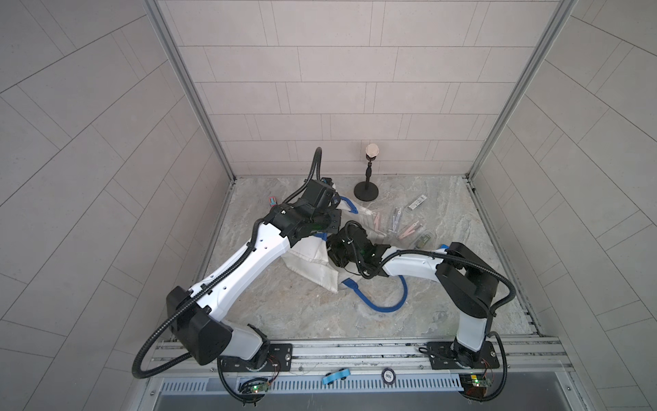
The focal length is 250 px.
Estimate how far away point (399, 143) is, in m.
1.121
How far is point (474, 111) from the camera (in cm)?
100.5
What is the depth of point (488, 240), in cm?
100.8
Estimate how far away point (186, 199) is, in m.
0.910
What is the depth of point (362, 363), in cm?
73.2
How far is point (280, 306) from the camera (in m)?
0.838
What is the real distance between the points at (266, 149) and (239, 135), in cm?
12.6
